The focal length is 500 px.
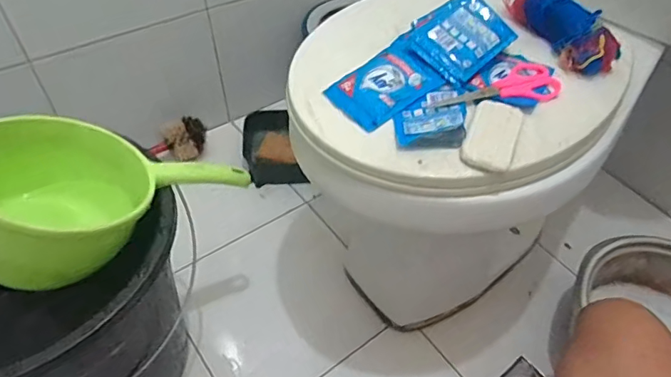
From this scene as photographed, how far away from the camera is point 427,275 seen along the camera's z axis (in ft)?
2.846

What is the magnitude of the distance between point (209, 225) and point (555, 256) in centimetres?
68.6

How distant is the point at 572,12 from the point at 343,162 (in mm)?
334

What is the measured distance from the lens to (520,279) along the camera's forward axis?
917 millimetres

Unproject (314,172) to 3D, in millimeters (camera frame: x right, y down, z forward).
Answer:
(-21, -18, 547)

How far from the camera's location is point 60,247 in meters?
0.503

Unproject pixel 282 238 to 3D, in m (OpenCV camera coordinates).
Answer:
(-0.095, 0.090, 0.925)

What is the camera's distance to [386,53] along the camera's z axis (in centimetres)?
54.5

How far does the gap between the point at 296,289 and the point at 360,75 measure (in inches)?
18.49

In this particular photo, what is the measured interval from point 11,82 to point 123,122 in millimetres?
188

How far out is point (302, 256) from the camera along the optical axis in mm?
907

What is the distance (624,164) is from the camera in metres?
1.027

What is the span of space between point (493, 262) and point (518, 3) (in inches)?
19.27

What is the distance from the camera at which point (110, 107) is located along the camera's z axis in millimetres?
965

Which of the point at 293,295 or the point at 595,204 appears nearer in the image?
the point at 293,295

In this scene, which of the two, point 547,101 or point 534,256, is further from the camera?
point 534,256

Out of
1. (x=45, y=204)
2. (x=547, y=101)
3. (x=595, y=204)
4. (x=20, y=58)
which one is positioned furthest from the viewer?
(x=595, y=204)

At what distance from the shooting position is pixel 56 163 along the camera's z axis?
1.947 ft

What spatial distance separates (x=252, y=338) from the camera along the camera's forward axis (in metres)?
0.848

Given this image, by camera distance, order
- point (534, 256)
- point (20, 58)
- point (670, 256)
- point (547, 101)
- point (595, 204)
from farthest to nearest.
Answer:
1. point (595, 204)
2. point (534, 256)
3. point (20, 58)
4. point (670, 256)
5. point (547, 101)

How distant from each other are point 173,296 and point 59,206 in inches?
7.11

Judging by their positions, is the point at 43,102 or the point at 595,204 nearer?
the point at 43,102

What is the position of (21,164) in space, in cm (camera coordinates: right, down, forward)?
(-33.7, -2.7, 57.5)
